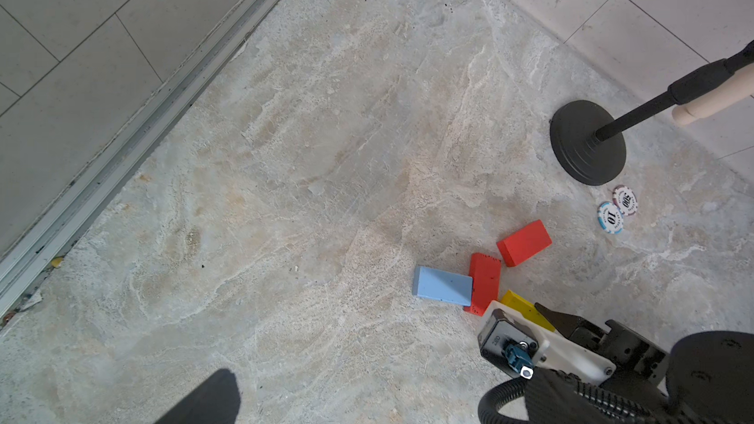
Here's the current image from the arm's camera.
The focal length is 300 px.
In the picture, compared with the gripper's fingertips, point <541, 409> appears lower.
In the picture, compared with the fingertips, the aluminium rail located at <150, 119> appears higher.
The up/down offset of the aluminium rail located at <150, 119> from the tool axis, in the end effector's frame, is 2.4 centimetres up.
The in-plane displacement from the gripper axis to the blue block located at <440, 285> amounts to 5.7 centimetres to the right and 11.4 centimetres down.
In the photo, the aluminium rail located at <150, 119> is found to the left of the gripper.
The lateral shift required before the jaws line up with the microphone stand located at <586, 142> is 26.4 centimetres to the right.
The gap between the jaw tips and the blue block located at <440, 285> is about 21.5 centimetres.
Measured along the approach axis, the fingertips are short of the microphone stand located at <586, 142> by 32.2 centimetres.
